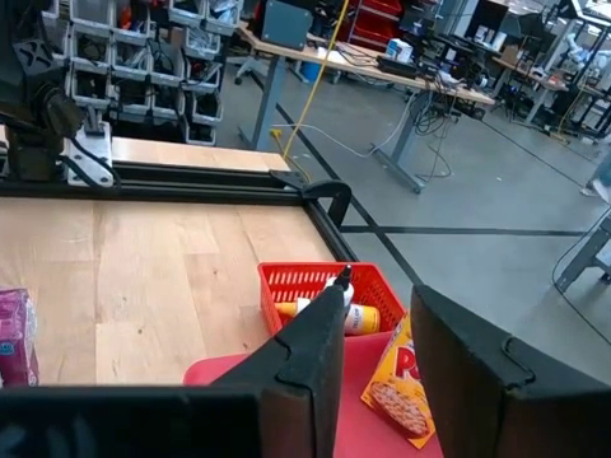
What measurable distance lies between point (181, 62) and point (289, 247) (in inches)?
66.28

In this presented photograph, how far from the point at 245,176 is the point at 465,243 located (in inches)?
84.03

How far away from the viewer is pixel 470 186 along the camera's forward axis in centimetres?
332.9

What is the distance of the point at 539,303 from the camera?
2.17 metres

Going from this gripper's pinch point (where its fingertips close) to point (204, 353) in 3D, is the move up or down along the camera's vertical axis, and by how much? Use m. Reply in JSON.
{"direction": "down", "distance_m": 0.100}

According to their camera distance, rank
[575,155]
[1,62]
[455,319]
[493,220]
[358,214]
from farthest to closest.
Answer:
[575,155] > [493,220] > [358,214] > [1,62] > [455,319]

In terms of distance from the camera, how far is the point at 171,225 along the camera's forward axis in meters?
0.55

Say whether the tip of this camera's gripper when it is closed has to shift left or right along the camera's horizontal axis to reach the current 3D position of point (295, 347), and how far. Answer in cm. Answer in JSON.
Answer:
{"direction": "left", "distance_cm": 2.0}

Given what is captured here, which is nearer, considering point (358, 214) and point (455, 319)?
point (455, 319)

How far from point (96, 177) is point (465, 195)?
118.75 inches

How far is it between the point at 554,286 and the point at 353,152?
1.69 metres

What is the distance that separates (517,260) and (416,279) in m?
0.90

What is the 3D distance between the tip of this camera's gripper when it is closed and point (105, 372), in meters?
0.33

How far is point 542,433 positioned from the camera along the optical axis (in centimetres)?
4.7

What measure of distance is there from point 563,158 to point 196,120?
4.58 m

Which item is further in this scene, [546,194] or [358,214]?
[546,194]

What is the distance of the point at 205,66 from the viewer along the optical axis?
78.94 inches

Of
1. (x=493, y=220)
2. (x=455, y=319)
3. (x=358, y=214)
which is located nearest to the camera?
(x=455, y=319)

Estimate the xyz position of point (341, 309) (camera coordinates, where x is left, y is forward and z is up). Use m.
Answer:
(-0.008, 0.090, -0.018)

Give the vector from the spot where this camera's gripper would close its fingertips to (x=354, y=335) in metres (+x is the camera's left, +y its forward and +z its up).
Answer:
(-0.037, 0.348, -0.099)

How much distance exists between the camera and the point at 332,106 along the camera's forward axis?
403.1 cm

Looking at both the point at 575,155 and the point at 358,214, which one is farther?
the point at 575,155

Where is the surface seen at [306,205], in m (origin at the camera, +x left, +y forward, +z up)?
(-0.003, 0.672, 0.038)

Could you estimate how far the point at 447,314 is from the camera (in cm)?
8.3

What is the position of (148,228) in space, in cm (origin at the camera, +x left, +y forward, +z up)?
(19.5, 53.3, 0.1)

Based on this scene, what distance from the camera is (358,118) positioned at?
12.828 ft

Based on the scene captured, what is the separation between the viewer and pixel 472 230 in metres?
2.66
